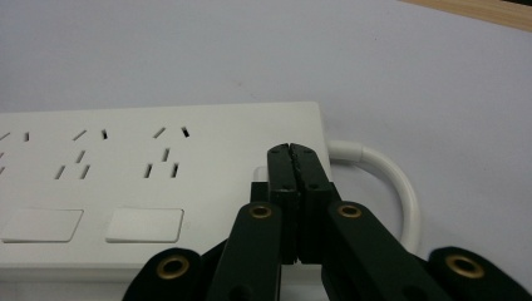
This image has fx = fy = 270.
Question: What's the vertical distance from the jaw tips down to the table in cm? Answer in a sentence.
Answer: The drop is 3.1 cm.

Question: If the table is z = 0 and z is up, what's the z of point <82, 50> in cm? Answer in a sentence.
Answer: Its height is 0.0 cm.

